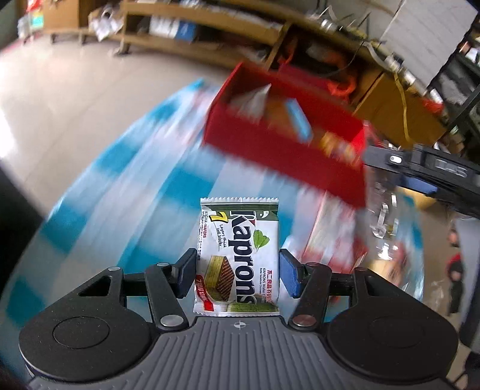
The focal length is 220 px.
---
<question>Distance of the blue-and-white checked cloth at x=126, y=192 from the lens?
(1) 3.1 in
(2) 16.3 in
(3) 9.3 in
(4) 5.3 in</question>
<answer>3</answer>
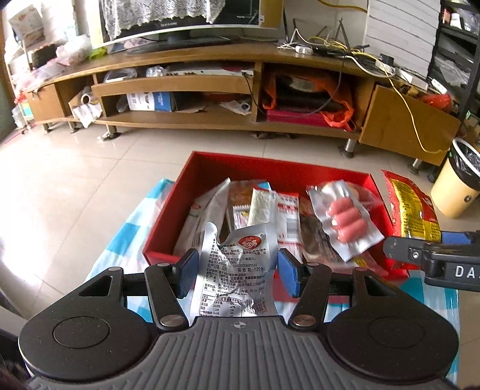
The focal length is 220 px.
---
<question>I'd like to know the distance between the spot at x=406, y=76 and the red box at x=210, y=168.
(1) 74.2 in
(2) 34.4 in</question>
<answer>2</answer>
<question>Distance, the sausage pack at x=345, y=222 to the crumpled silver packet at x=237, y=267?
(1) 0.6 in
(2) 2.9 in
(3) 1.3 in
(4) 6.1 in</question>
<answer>4</answer>
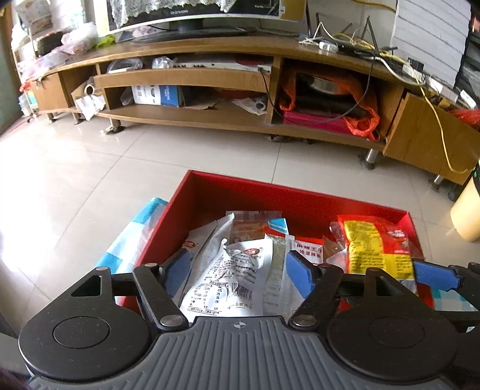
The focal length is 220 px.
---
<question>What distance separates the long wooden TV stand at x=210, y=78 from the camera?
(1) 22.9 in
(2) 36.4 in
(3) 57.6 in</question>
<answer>1</answer>
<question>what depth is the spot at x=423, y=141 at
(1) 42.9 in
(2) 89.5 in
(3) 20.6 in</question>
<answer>3</answer>
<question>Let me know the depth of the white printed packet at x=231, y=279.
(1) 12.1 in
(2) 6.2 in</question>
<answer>2</answer>
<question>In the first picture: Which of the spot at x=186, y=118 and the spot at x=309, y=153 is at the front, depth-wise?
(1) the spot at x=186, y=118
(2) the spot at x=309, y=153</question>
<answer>2</answer>
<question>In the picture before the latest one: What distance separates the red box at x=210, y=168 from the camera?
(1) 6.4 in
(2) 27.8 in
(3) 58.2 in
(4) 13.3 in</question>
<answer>4</answer>
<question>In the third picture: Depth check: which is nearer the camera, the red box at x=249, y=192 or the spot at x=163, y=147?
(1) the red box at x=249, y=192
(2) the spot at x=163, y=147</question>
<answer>1</answer>
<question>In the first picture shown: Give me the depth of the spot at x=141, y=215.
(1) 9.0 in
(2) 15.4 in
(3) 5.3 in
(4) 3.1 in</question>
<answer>1</answer>
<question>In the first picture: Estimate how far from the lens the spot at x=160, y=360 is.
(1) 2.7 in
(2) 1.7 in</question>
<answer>2</answer>
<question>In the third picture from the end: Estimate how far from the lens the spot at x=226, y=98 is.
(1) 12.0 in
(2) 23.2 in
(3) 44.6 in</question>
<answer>1</answer>
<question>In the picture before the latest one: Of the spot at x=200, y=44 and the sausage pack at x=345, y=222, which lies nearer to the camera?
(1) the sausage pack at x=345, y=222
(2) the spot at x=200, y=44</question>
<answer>1</answer>
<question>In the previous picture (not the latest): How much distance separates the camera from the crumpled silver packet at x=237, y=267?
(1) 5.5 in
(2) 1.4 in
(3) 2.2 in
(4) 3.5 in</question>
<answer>1</answer>
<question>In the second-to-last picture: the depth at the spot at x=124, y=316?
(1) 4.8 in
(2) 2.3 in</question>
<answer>2</answer>
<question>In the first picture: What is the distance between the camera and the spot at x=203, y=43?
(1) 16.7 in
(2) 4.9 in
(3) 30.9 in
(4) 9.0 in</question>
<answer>3</answer>
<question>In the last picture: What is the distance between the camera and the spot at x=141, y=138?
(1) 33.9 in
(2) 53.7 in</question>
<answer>1</answer>
